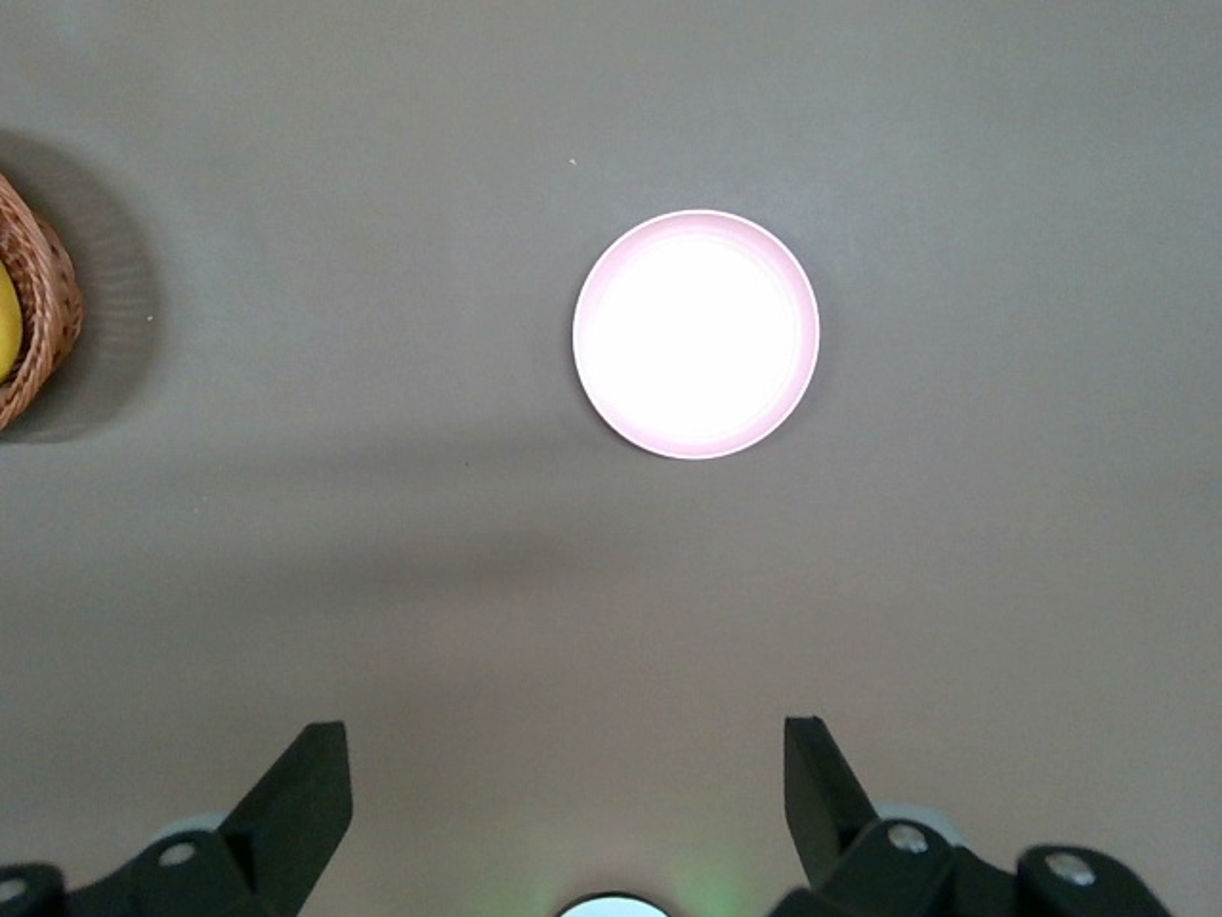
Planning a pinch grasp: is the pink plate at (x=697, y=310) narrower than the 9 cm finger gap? no
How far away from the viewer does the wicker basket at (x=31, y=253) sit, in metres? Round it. ~0.53 m
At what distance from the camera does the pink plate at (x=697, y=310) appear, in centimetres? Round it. ~60 cm
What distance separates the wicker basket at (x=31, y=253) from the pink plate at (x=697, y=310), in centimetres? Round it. ~50 cm
